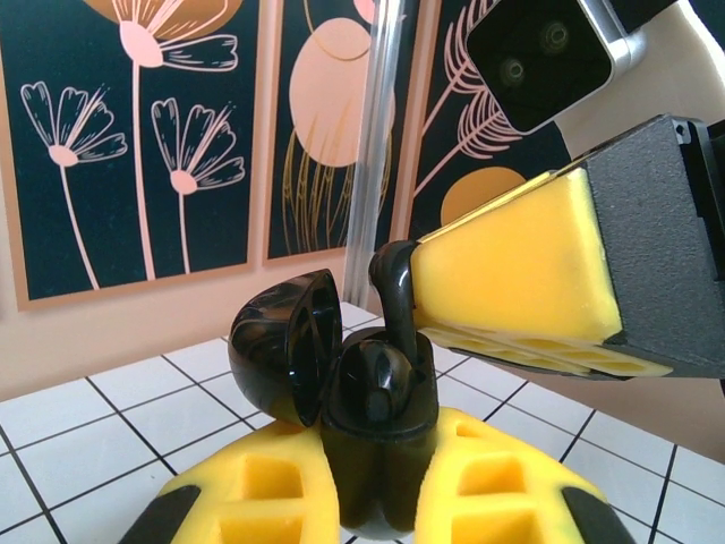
- the point at <522, 374> range from camera: 75 centimeters
- the black earbud at <395, 283> range from camera: 9 centimeters
- the black charging case at <378, 453> range from camera: 8 centimeters
- the point at <244, 235> range from camera: 72 centimeters
- the point at <710, 247> range from camera: 10 centimeters
- the point at <657, 334> range from camera: 9 centimeters
